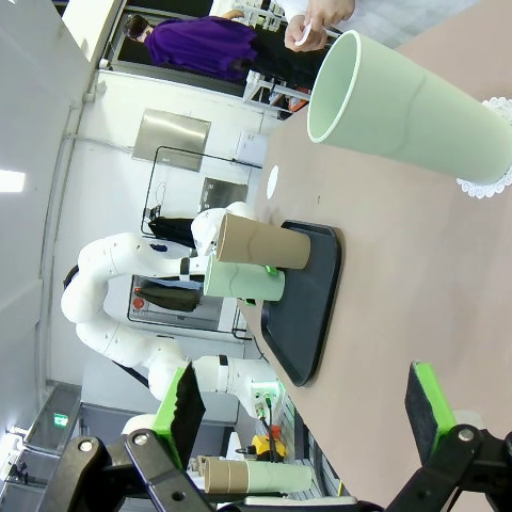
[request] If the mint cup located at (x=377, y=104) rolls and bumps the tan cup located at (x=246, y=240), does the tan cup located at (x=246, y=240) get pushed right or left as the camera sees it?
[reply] left
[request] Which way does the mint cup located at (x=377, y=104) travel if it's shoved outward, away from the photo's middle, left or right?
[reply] right
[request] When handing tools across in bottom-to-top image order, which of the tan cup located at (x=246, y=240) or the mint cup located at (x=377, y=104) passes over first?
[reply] the tan cup
